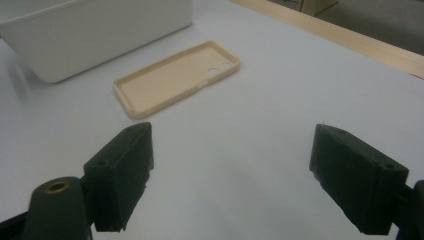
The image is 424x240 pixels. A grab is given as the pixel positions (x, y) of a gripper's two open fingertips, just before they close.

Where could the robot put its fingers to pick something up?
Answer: [[192, 83], [201, 95]]

